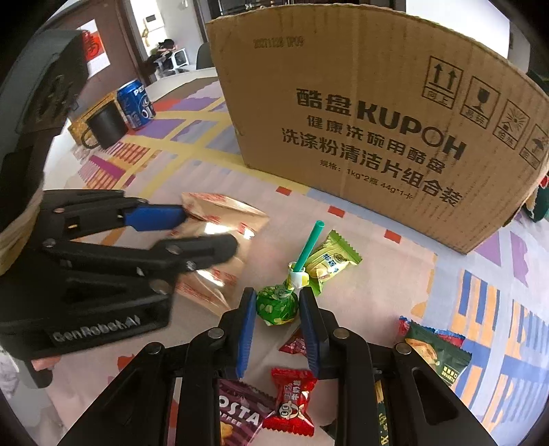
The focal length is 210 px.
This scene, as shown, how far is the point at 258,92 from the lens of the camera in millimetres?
118

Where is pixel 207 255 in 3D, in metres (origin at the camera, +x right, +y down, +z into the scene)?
(-0.036, 0.010, 0.103)

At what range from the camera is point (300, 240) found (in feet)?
0.514

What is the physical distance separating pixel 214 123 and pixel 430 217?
30.0 cm

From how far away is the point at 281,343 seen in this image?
0.120 metres

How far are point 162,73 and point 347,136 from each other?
2.296 meters

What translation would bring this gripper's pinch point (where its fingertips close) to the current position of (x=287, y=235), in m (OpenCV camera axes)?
(0.006, -0.037, 0.031)

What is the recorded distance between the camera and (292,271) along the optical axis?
4.55 inches

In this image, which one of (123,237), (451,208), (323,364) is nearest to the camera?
(323,364)

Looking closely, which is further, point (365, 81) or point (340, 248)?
point (340, 248)

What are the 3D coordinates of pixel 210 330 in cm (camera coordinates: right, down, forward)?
(-2.7, 3.8, 7.6)

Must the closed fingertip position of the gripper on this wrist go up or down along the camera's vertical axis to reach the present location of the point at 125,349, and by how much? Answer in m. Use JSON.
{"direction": "down", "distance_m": 0.057}

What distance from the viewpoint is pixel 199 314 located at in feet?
0.445

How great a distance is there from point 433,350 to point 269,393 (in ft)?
0.328

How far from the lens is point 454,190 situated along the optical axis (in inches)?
3.71

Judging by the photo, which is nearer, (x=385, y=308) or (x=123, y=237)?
(x=385, y=308)

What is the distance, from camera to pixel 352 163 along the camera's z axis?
131mm

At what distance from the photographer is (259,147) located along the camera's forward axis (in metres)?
0.168

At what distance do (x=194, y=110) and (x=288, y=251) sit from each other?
346 millimetres

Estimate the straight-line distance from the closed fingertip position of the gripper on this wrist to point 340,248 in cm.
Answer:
5.2

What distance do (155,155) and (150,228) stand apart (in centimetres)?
19.6

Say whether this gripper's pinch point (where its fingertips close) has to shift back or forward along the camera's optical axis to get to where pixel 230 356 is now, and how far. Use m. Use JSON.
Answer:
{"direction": "back", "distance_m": 0.064}

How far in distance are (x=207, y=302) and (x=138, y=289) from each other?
0.067m

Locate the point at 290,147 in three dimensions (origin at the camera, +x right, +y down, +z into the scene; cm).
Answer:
(1.0, -6.7, 15.1)

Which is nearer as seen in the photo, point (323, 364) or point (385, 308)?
point (323, 364)

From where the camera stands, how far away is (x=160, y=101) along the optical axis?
43.1 cm

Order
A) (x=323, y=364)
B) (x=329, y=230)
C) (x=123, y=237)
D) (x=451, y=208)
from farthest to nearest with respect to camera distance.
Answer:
(x=123, y=237) > (x=329, y=230) > (x=451, y=208) > (x=323, y=364)
